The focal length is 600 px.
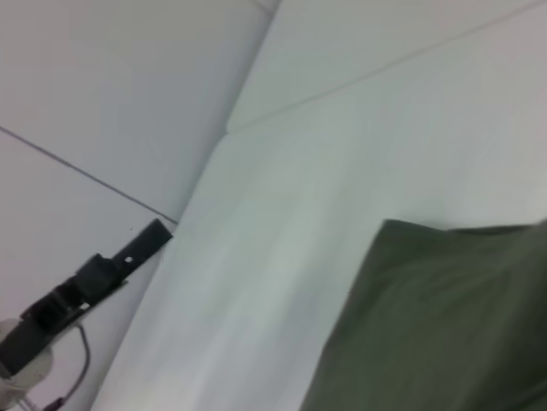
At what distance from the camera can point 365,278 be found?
449 mm

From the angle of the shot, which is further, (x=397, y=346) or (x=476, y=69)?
(x=476, y=69)

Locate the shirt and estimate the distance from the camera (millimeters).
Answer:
(457, 342), 347 millimeters

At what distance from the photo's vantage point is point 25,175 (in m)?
0.861

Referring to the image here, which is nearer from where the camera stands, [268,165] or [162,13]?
[268,165]

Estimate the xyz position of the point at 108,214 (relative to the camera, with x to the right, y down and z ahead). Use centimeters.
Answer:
(-25.5, 1.5, 92.0)

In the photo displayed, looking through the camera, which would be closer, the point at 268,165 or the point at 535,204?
the point at 535,204

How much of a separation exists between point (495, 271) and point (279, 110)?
0.495 metres

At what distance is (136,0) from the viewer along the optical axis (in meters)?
0.941

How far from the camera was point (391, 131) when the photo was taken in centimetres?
54.3

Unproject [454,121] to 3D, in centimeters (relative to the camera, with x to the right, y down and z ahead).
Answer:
(14.1, -6.6, 47.4)

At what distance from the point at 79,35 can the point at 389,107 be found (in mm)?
541

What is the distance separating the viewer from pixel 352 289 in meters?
0.456

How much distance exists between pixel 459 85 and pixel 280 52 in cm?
46.6

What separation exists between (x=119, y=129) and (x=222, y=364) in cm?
47.2

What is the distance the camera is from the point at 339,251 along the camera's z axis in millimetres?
519

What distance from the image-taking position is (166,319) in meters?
0.786

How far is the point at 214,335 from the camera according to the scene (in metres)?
0.642
